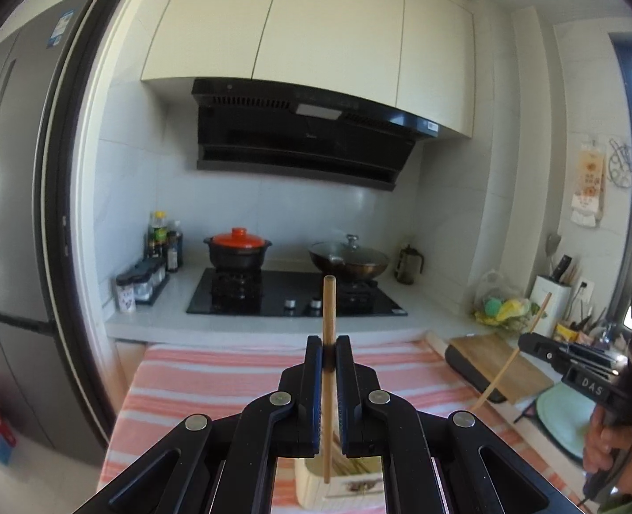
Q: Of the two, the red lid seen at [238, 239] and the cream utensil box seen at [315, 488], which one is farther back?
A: the red lid
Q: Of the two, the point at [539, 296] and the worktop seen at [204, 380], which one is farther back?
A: the point at [539, 296]
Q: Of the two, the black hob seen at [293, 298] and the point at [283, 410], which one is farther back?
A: the black hob seen at [293, 298]
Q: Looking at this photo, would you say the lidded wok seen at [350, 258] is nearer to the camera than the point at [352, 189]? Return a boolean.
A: true
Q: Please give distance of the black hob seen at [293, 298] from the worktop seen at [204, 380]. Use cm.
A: about 46 cm
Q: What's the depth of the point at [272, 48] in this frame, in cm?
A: about 69 cm
